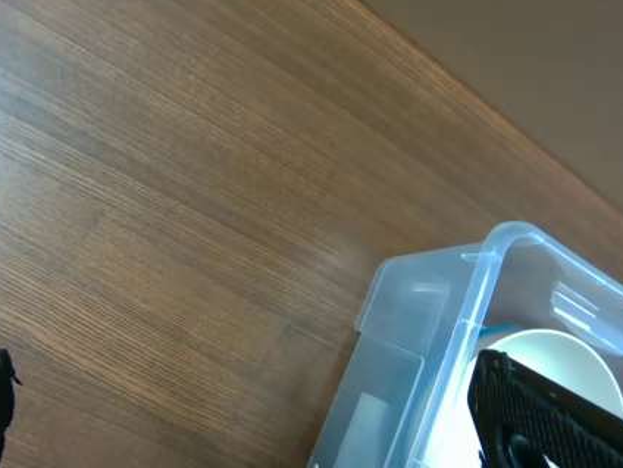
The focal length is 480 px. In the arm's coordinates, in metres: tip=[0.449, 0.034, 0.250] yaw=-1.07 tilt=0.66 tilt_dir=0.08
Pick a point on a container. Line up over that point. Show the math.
Container: at (510, 281)
Where the gripper would land: (131, 298)
Gap right in the picture ≈ 0.255 m
Gap up in the picture ≈ 0.014 m
Picture right, in the arm's axes = (cos(yaw), sin(yaw)) = (cos(-1.07), sin(-1.07)) = (0.480, -0.877)
Picture up, in the arm's axes = (-sin(yaw), cos(yaw)) = (0.877, 0.480)
Move = gap right × picture right + gap up × picture up = 0.255 × (0.480, -0.877) + 0.014 × (0.877, 0.480) = (0.135, -0.217) m
Target = tip + move = (0.449, 0.034) + (0.135, -0.217) = (0.584, -0.183) m
Distance to move = √(0.135² + (-0.217)²) = 0.256 m
Lined up to begin with (within 0.02 m)? 0.256 ≥ 0.02, so no
